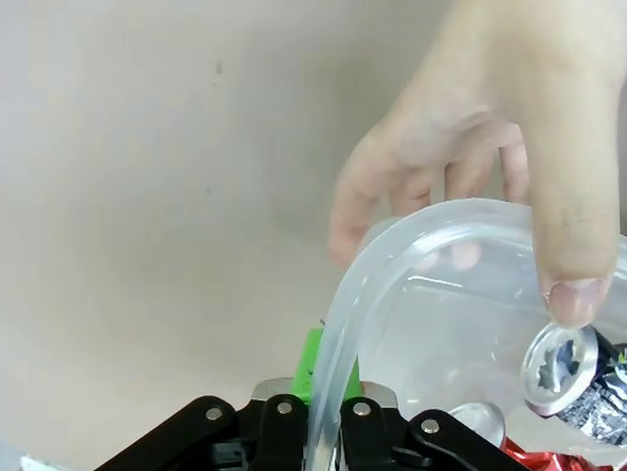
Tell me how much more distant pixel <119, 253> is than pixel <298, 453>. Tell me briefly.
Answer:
Something like 24.6cm.
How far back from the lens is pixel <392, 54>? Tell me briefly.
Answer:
Roughly 30.6cm.
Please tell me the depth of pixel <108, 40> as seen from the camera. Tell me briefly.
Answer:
Approximately 29.8cm.
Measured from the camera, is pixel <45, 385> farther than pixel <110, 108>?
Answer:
yes
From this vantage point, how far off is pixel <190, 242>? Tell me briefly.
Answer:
I'd say 33.5cm.
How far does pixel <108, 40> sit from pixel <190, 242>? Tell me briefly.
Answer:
Roughly 17.6cm.
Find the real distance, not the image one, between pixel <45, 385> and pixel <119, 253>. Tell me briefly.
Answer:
That's roughly 17.5cm.
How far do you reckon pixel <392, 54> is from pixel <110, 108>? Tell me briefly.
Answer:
Somewhere around 21.9cm.
